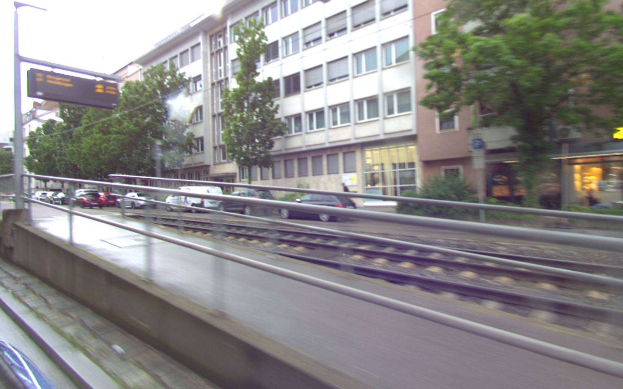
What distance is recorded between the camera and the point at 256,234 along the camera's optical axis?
1375 centimetres

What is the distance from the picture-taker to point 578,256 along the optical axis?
804cm

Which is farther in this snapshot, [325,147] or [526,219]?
[325,147]

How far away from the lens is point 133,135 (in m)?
32.5

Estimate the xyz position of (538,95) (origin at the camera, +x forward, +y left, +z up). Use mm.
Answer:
(13185, -8275, 3524)

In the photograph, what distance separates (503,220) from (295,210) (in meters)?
9.80

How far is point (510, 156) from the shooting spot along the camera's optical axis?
17232mm

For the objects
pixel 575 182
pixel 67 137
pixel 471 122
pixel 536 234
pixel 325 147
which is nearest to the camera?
pixel 536 234

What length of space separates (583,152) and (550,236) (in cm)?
534

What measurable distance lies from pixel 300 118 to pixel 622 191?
1940 cm

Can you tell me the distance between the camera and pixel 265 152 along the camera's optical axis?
26892mm

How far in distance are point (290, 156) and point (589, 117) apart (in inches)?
778

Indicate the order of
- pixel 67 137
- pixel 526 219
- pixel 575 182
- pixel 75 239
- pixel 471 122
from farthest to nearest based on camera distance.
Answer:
pixel 67 137 > pixel 471 122 > pixel 575 182 > pixel 526 219 > pixel 75 239

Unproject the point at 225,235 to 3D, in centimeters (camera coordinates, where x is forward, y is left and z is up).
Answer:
(1280, 295, -136)

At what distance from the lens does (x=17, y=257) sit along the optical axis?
6645 mm

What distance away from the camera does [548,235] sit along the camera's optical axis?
43.1ft

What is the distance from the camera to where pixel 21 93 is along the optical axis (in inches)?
286

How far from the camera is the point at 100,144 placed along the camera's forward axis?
37.6m

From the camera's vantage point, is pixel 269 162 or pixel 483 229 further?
pixel 269 162

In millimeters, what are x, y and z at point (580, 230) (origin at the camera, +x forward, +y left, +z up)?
(12970, -9593, -1254)

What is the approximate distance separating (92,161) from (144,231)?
38604 mm

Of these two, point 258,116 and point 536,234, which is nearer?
point 536,234

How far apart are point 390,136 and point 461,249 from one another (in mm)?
14057
